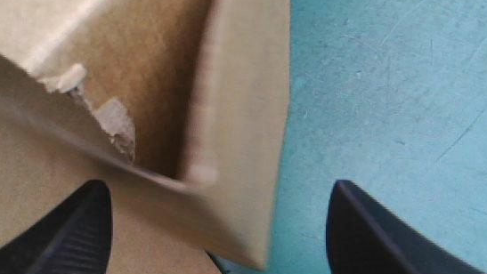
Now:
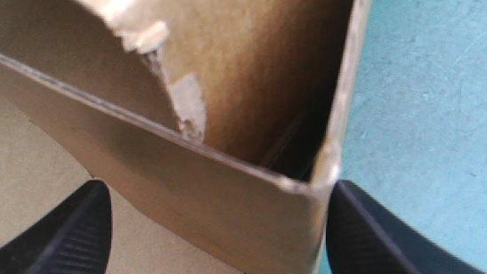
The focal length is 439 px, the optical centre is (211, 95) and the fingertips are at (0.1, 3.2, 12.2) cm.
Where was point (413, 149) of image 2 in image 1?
[349, 124]
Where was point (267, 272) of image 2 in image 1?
[218, 249]
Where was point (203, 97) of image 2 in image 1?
[129, 113]
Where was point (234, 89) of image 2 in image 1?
[159, 100]
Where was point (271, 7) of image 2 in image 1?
[183, 28]
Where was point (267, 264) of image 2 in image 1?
[213, 243]
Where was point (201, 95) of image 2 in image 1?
[127, 112]
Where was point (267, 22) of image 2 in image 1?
[181, 41]
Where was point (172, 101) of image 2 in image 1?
[99, 122]
